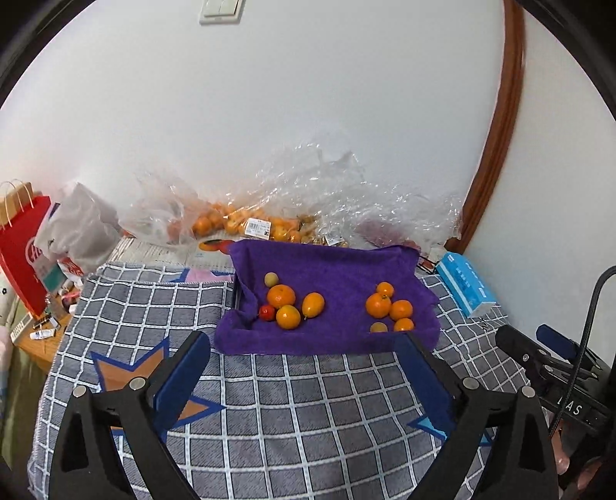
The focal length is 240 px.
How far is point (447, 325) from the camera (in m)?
0.389
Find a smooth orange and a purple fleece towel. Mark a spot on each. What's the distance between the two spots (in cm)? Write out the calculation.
Smooth orange: at (281, 295), depth ~ 34.0 cm
Purple fleece towel: at (345, 275), depth ~ 44.9 cm
Difference in the image plane ~ 11.6 cm
Depth difference = 44.9 - 34.0 = 10.9 cm
Total distance = sqrt(difference in the image plane**2 + depth difference**2) = sqrt(11.6**2 + 10.9**2) = 15.9 cm
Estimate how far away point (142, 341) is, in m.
0.260
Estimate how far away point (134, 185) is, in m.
0.453
